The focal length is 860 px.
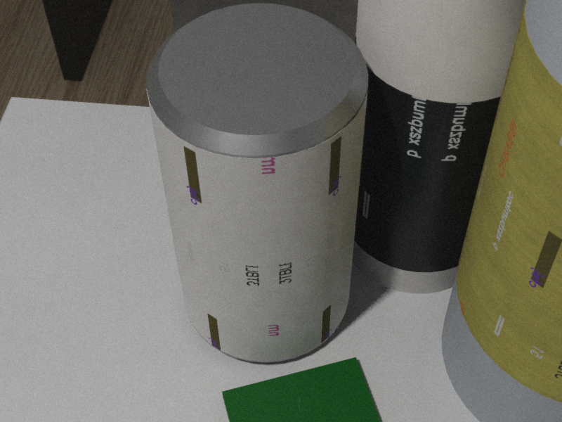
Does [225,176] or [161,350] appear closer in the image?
[225,176]

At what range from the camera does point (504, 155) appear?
0.768ft

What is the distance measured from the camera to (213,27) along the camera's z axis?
26.4 cm

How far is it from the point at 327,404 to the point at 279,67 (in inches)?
5.06

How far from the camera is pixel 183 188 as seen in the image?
260mm

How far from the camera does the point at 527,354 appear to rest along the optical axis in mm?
265

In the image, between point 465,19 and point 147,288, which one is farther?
point 147,288

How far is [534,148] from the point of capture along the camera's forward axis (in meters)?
0.22

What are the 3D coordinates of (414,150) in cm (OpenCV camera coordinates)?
(4.4, -2.0, 28.5)

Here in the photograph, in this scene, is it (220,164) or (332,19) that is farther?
(332,19)

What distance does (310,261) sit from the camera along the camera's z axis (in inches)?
11.03

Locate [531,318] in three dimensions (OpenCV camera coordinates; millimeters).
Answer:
(74, 32, 253)

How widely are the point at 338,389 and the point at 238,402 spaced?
37 millimetres

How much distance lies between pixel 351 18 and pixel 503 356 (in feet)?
1.83

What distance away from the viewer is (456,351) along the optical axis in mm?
308

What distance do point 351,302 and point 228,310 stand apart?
65 millimetres

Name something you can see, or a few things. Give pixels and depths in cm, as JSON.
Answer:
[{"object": "can", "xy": [261, 173], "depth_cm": 24.1}]

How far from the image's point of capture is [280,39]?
10.24 inches
